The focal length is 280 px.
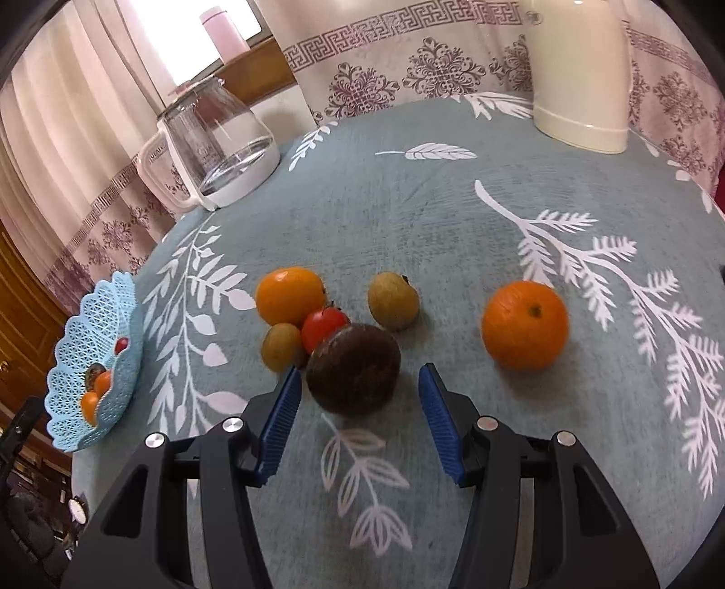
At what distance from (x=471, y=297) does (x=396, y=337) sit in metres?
0.045

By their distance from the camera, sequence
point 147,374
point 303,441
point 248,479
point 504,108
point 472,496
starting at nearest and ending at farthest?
1. point 248,479
2. point 472,496
3. point 303,441
4. point 147,374
5. point 504,108

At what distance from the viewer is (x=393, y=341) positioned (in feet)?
0.382

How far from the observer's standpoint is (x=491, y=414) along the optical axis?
0.102m

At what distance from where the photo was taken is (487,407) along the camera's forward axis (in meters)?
0.105

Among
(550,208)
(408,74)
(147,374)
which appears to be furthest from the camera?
(408,74)

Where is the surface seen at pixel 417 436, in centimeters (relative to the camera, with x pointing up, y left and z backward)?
(-5.9, -2.5, -10.9)

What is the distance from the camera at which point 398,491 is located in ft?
0.314

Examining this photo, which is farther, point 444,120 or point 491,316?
point 444,120

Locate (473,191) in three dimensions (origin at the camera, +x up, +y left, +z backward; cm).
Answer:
(8.0, -8.5, -18.5)

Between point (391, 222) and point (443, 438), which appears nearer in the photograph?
point (443, 438)

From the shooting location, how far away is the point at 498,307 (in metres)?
0.103

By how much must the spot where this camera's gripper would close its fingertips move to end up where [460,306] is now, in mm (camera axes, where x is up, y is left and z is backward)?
(32, -51, -9)

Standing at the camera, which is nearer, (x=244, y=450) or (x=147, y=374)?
(x=244, y=450)

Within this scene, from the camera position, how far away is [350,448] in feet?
0.377

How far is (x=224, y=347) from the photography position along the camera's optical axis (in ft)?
0.601

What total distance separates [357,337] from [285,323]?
56 millimetres

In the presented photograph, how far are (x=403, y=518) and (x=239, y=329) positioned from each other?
0.161m

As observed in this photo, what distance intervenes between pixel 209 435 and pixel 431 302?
122mm

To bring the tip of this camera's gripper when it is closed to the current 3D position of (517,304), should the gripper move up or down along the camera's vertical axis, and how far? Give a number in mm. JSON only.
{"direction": "up", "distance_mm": 34}

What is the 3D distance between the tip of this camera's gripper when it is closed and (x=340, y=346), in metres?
0.030

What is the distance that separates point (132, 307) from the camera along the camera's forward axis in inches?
7.30

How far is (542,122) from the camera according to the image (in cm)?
21.4

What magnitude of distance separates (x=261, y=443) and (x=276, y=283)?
99mm

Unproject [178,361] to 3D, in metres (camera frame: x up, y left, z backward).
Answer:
(-0.052, 0.152, -0.194)

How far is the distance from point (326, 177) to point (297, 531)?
30.1 cm

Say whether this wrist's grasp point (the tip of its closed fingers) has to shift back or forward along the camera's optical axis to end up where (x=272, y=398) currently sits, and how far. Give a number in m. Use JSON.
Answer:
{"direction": "back", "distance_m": 0.037}
